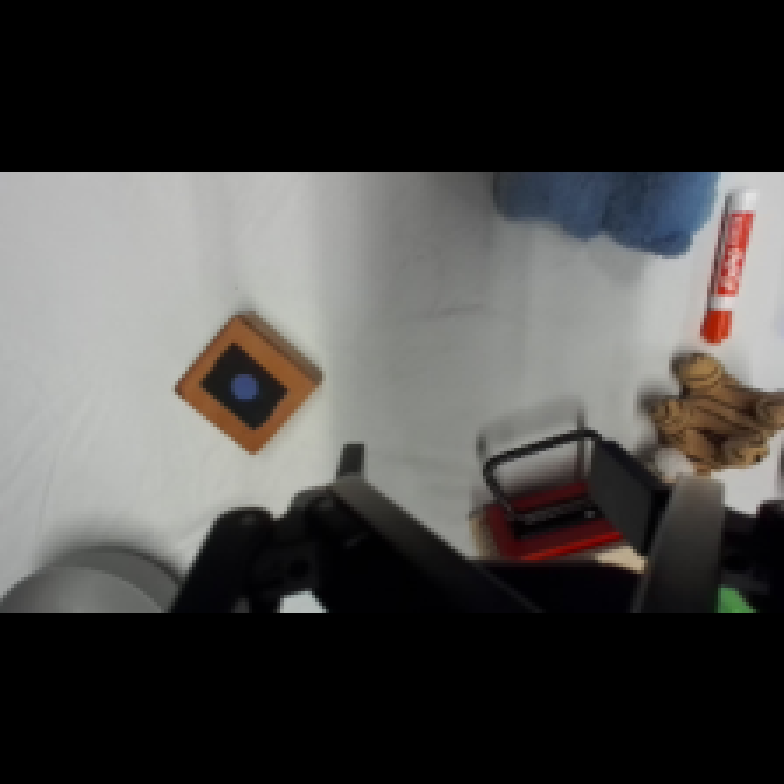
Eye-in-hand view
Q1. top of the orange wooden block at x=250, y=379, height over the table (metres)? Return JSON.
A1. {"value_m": 0.036}

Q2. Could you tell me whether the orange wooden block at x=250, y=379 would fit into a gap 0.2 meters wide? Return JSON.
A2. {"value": true}

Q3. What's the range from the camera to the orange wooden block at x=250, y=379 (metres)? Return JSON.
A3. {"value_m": 0.362}

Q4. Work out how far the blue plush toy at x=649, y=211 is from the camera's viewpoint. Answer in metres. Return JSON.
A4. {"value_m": 0.296}

